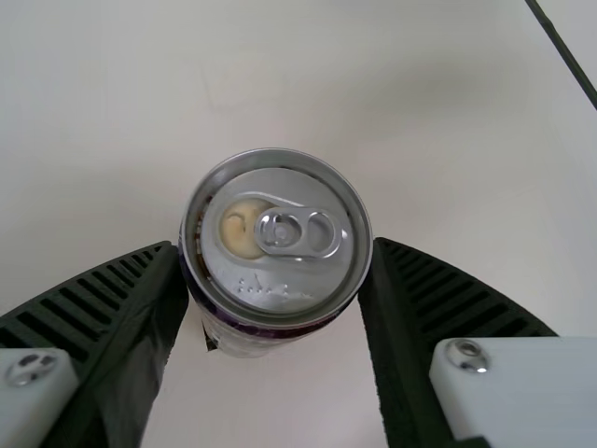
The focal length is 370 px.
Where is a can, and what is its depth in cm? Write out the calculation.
Position in the image: (276, 240)
Edge pixels: (235, 155), (313, 332)
Size in pixels = sqrt((313 - 235)^2 + (332 - 155)^2) = 193 px
Physical size: about 5.8 cm
Distance = focal length * physical size / size in pixels = 370 * 5.8 / 193 = 11.1 cm
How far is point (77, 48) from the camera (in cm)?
28.8
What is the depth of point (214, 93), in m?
0.30
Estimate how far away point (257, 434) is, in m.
0.22
